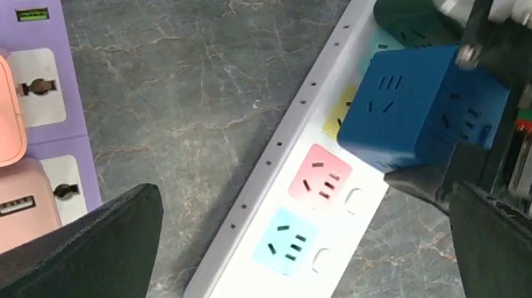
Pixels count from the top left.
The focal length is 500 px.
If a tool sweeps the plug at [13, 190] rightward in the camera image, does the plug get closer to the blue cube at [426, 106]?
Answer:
yes
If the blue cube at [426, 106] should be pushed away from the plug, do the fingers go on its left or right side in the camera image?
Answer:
left
